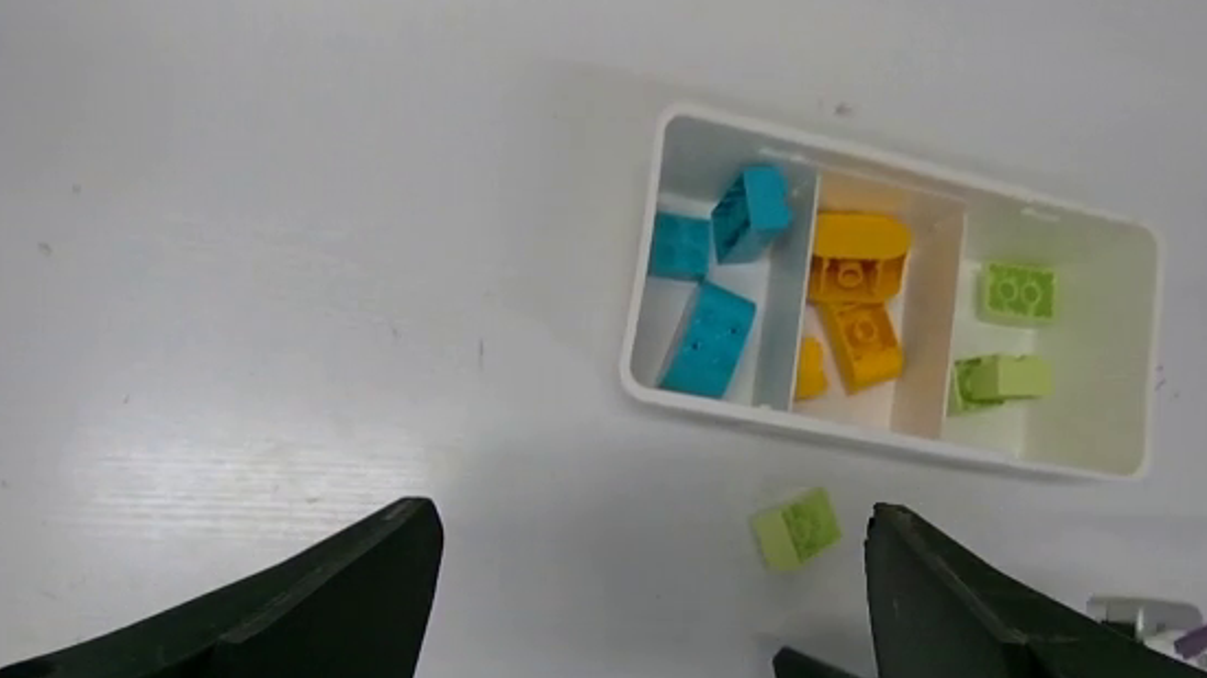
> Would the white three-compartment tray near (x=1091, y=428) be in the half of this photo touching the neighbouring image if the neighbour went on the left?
No
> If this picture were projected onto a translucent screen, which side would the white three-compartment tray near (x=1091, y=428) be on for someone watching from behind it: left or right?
Left
